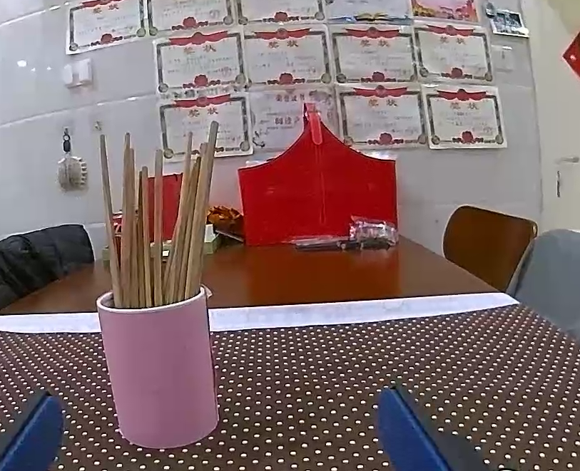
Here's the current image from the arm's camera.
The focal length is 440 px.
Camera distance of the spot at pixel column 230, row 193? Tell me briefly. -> Looking through the camera, the spot at pixel column 230, row 193 is about 130.8 cm away.
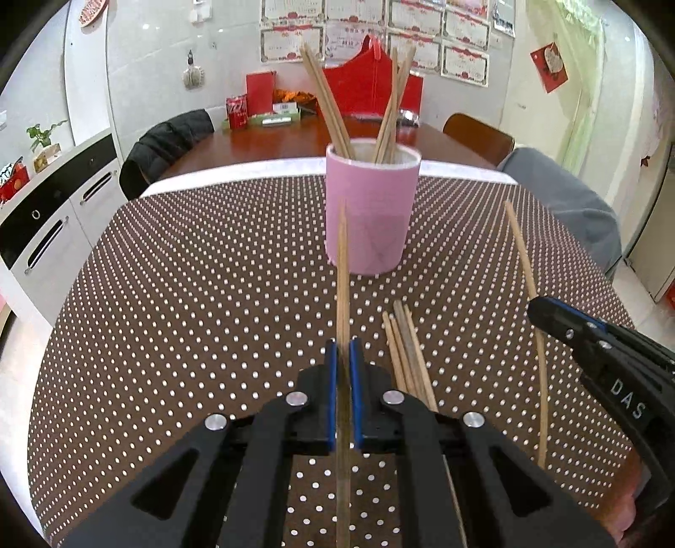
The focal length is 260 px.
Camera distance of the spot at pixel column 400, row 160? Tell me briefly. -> Looking through the camera, the spot at pixel column 400, row 160 is about 21.8 cm away.
